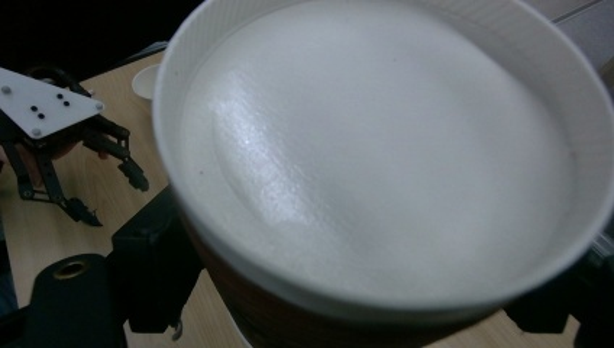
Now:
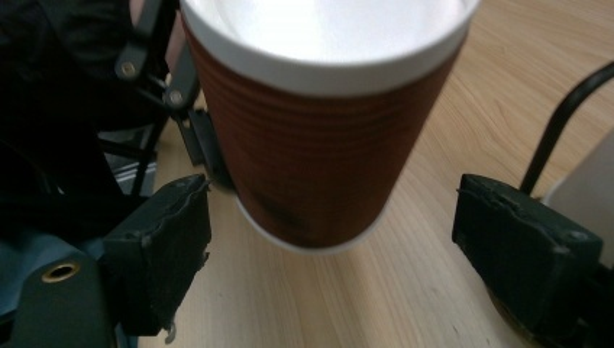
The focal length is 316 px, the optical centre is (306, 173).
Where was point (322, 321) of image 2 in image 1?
hidden
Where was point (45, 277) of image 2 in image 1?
on the gripper
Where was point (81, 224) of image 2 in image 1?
out of view
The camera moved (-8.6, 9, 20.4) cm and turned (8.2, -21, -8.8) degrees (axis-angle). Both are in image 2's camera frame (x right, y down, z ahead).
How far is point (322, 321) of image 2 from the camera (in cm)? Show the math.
In image 1: hidden, so can't triangulate
Depth ≈ 20.6 cm
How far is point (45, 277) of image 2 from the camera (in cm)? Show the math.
In image 1: it moves with the camera, so can't triangulate
Depth ≈ 5.9 cm
